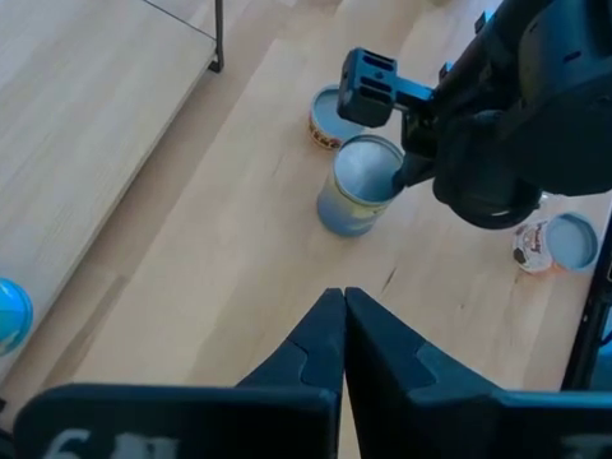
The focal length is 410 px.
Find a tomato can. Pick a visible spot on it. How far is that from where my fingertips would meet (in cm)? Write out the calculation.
Where the fingertips would meet: at (340, 305), depth ~ 11.0 cm
Tomato can: at (555, 241), depth ~ 43.3 cm
Ahead = object depth - fingertip depth = 43.3 - 11.0 = 32.3 cm
Right of the fingertips ~ 25.8 cm
Down from the fingertips ~ -1.0 cm
Distance = sqrt(ahead**2 + right**2 + down**2) = sqrt(32.3**2 + 25.8**2 + (-1.0)**2) = 41.4 cm
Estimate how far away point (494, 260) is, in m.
0.477
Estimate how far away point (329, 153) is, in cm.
46.8
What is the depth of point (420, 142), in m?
0.293
